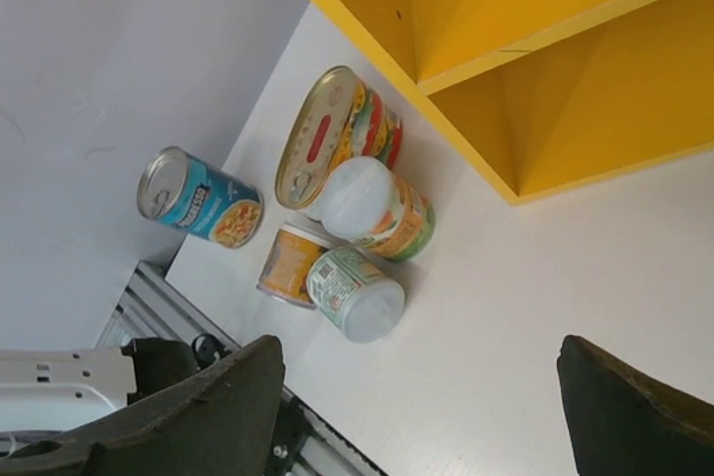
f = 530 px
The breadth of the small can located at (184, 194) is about 7.7 centimeters.
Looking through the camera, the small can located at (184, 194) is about 56.5 centimeters away.
